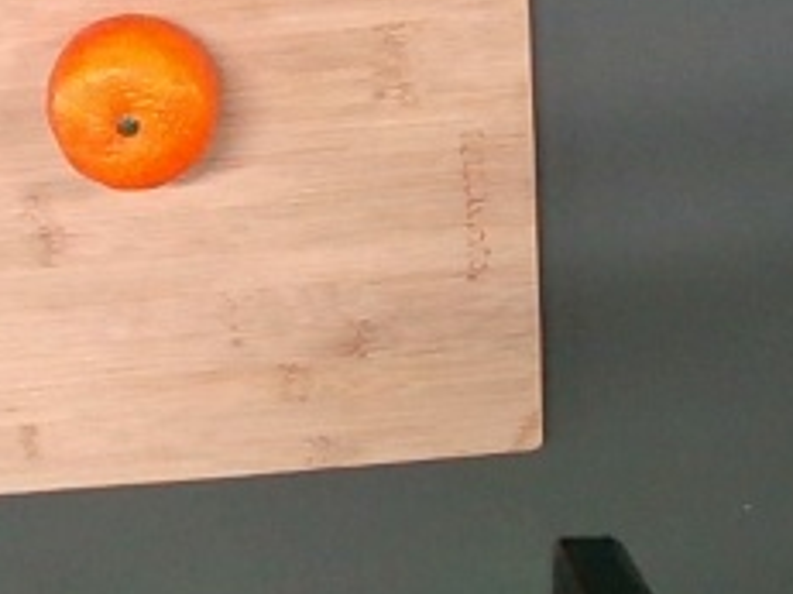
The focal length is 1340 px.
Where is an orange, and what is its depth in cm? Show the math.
Location: (132, 90)
Edges: (133, 15), (133, 187)
Apparent size = 187 - 15 = 172 px
Physical size ≈ 6.8 cm
Depth = focal length * physical size / apparent size = 1340 * 6.8 / 172 = 53.0 cm
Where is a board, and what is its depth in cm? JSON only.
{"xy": [317, 300], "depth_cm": 58.9}
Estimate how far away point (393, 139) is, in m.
0.568
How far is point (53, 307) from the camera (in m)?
0.590
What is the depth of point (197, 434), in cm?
60.7
